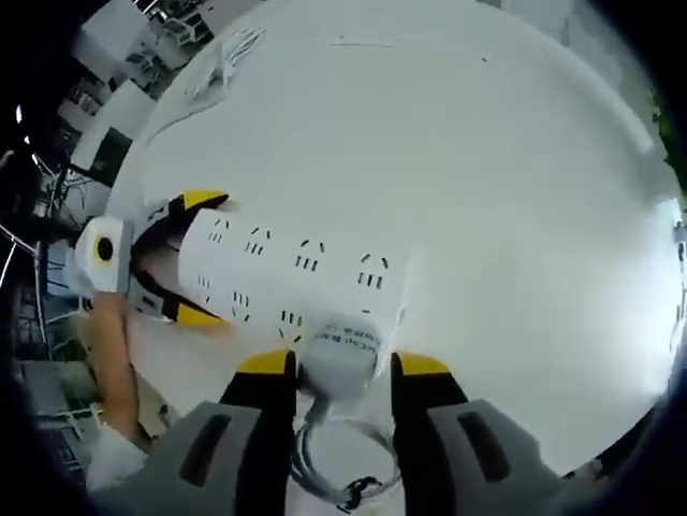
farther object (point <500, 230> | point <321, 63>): Point <321, 63>.
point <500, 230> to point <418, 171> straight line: 9.1 cm.
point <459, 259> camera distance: 16.7 cm.
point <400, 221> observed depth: 18.2 cm.
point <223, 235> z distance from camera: 17.3 cm.
